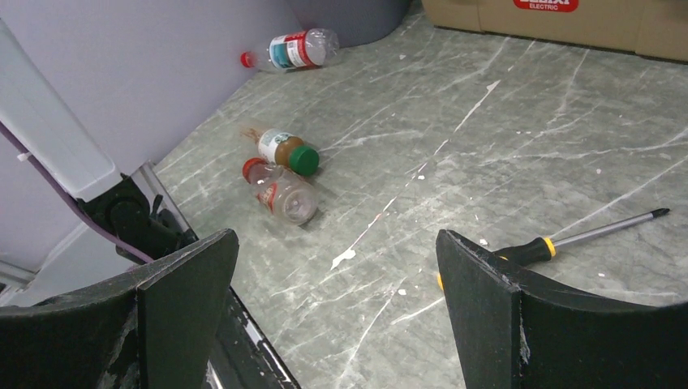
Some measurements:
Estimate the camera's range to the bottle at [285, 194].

41.5 cm or so.

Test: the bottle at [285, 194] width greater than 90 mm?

no

